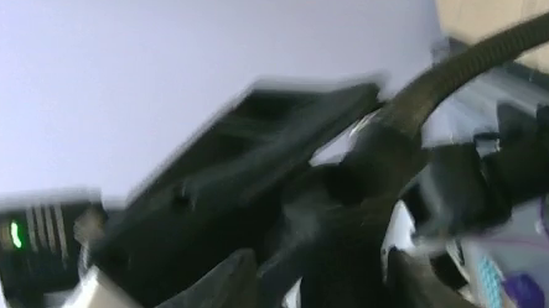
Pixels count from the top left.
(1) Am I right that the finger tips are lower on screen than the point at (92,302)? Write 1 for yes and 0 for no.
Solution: 0
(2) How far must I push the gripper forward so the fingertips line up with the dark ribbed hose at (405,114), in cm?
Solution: 3.2 centimeters
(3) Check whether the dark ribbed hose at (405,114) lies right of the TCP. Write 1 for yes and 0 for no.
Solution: 1
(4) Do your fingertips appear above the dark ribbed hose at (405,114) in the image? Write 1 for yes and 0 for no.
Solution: 0
